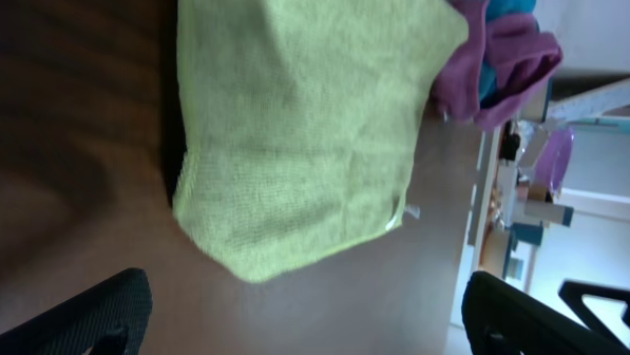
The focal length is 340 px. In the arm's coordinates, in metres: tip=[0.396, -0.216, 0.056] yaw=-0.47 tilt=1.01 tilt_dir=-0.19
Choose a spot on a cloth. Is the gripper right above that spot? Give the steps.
Cloth: at (519, 50)
Spot straight below the gripper: (156, 232)
Error right in the picture ~ 0.396 m
Error up in the picture ~ 0.099 m
Picture right, in the arm's axes = (cos(yaw), sin(yaw)) = (cos(-0.47), sin(-0.47)) = (0.892, -0.453)
Picture up, in the arm's axes = (-sin(yaw), cos(yaw)) = (0.453, 0.892)
Move = error right * picture right + error up * picture up = 0.396 * (0.892, -0.453) + 0.099 * (0.453, 0.892) = (0.398, -0.091) m
Target = tip + move = (0.396, -0.216) + (0.398, -0.091) = (0.794, -0.307) m
Distance to move = sqrt(0.398**2 + (-0.091)**2) = 0.408 m
Lined up (within 0.02 m)? 0.408 >= 0.02, so no
